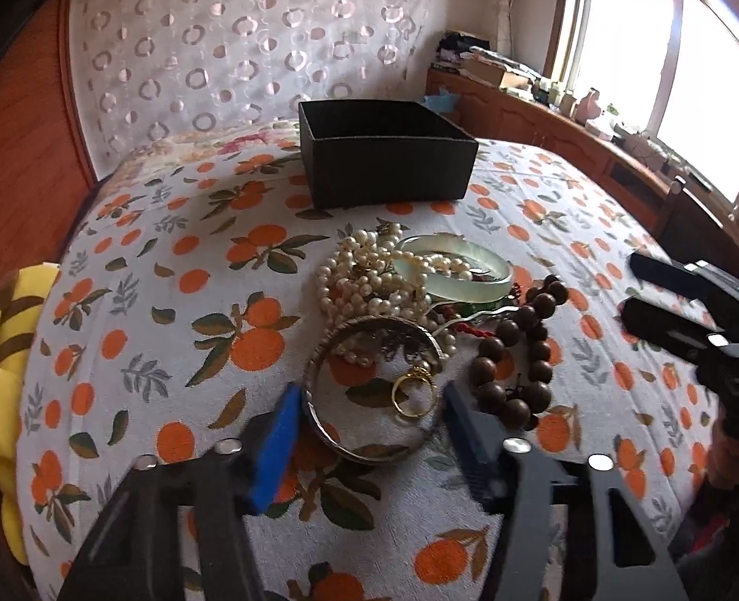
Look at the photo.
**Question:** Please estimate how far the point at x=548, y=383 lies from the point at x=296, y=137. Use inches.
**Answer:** 44.9 in

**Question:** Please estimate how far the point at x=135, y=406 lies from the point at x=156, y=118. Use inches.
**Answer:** 83.9 in

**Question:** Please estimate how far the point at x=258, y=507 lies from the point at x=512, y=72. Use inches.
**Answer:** 77.2 in

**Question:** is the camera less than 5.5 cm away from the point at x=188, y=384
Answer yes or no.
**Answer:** no

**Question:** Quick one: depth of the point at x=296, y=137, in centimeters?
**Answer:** 99.4 cm

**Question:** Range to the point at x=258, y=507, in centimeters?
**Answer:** 5.9 cm

